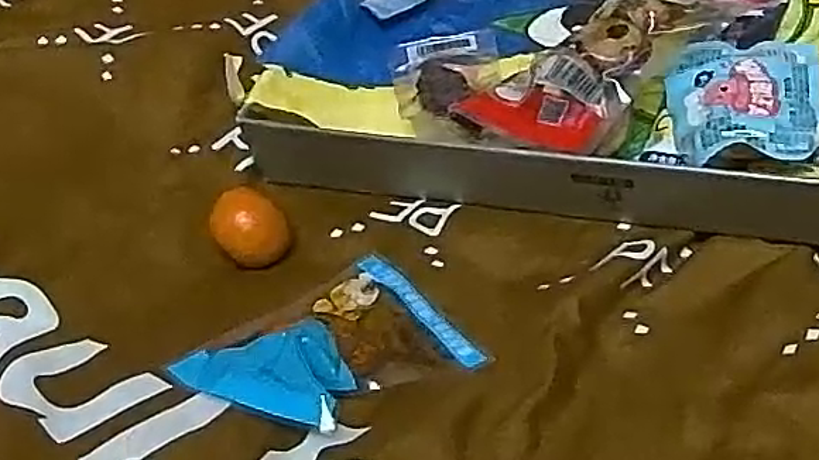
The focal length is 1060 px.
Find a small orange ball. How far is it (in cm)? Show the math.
Position in the image: (247, 226)
Endpoints: (224, 191), (274, 266)
Apparent size = √((274 − 224)² + (266 − 191)²) = 90 px
Physical size ≈ 3.6 cm
Depth = focal length × physical size / apparent size = 1060 × 3.6 / 90 = 42.4 cm
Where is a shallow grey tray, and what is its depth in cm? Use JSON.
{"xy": [650, 194], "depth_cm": 38.0}
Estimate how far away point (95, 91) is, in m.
0.443
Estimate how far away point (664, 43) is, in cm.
41.5
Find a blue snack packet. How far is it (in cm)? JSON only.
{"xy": [332, 353], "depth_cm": 33.0}
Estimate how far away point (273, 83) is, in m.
0.453
